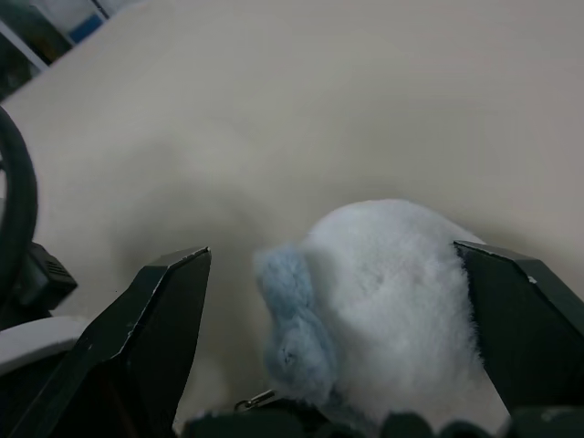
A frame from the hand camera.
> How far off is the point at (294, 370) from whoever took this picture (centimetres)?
About 8 centimetres
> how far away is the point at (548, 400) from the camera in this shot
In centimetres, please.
About 7 centimetres
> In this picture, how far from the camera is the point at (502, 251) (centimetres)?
About 9 centimetres
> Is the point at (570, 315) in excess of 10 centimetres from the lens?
No
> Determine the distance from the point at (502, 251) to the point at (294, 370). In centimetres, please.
About 6 centimetres
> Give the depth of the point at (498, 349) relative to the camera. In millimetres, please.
About 78 millimetres
